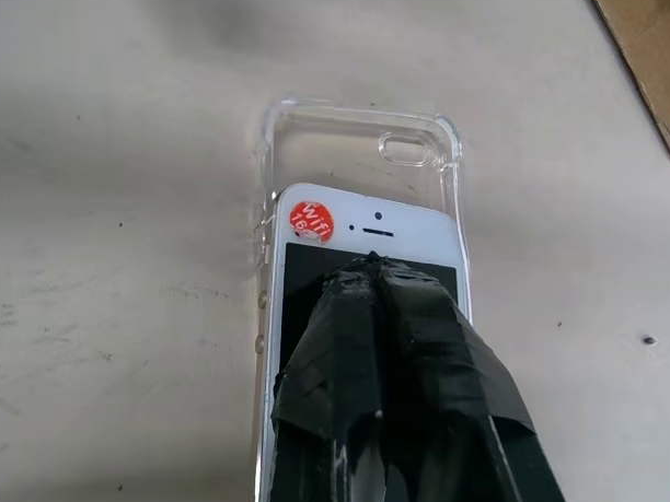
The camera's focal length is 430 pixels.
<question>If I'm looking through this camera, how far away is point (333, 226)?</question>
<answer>The camera is separated from point (333, 226) by 10.8 cm.</answer>
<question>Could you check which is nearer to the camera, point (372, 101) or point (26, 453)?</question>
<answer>Between point (372, 101) and point (26, 453), the one that comes first in depth is point (26, 453).</answer>
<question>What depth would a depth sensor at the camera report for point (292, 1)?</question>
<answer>Relative to the camera, point (292, 1) sits at a depth of 12.4 cm.</answer>
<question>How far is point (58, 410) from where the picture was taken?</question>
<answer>The image puts point (58, 410) at a depth of 8.6 cm.</answer>
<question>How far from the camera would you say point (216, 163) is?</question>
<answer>Seen from the camera, point (216, 163) lies at a depth of 10.6 cm.</answer>
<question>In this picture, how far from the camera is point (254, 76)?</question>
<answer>Measured from the camera, point (254, 76) is 11.5 cm away.</answer>
